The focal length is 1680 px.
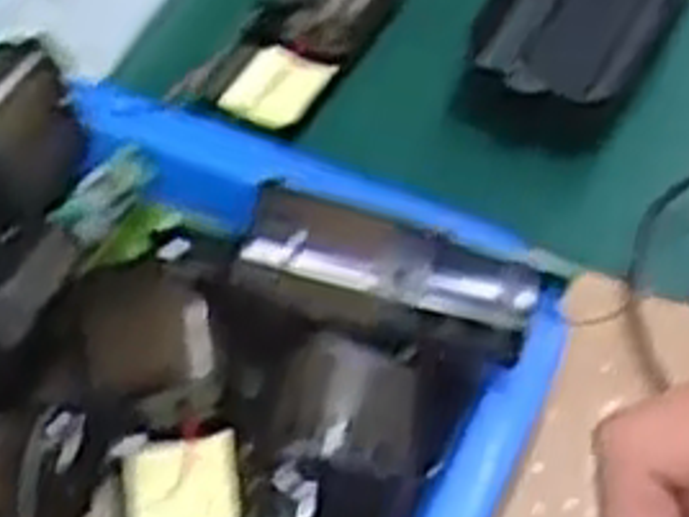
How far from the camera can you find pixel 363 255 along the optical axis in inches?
17.33

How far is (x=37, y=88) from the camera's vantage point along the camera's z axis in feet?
1.56

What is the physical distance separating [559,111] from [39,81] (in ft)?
0.49

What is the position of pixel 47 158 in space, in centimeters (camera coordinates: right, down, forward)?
(-8.2, -2.8, 47.1)

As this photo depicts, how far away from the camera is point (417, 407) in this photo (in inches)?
16.97

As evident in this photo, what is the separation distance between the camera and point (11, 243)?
0.45 meters

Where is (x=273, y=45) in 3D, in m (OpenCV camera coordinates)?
(-0.022, -0.068, 0.540)

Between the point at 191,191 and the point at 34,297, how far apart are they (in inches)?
3.07

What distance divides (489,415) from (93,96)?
5.81 inches

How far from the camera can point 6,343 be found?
412mm

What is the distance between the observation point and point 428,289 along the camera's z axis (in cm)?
43.4

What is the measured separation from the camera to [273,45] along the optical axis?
0.54 metres

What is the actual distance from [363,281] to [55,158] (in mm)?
102

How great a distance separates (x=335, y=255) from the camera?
432mm

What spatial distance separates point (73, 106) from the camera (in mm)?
480

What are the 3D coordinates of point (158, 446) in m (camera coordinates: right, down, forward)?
(-0.047, 0.047, 0.428)

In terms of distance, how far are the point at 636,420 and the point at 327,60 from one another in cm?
22.7

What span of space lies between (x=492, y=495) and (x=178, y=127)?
0.14 meters
